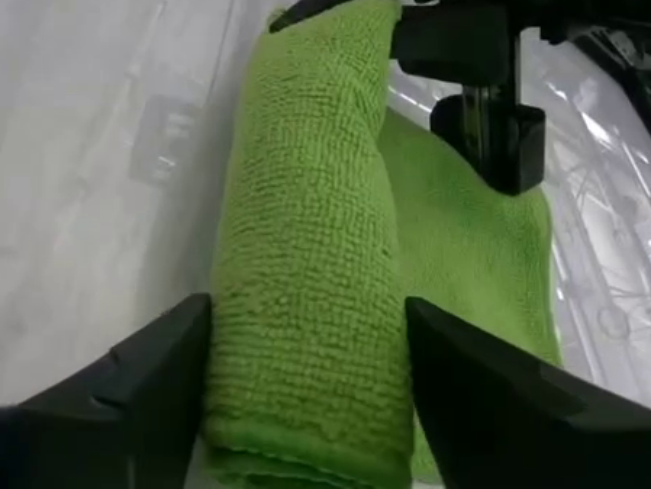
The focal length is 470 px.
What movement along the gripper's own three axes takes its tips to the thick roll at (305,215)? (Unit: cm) I'd say 0.1cm to the left, 2.2cm up and 0.3cm forward.
